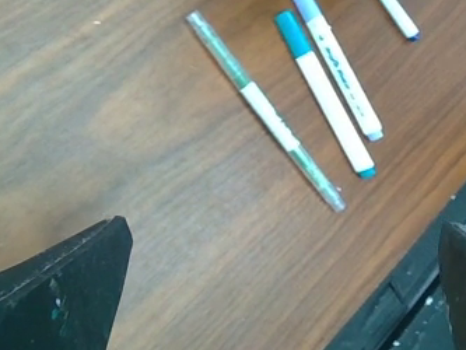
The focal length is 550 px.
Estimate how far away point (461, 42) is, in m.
0.450
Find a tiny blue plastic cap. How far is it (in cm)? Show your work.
Position in the image: (294, 35)
Edge pixels: (282, 13), (303, 53)
Apparent size = √((303 − 282)² + (53 − 13)²) = 45 px
Physical size ≈ 2.9 cm
Distance from the camera = focal length × physical size ÷ apparent size = 550 × 2.9 ÷ 45 = 35.4 cm
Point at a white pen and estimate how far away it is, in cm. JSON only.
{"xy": [340, 70], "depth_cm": 36.8}
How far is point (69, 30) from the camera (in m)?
0.285
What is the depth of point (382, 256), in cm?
37.7
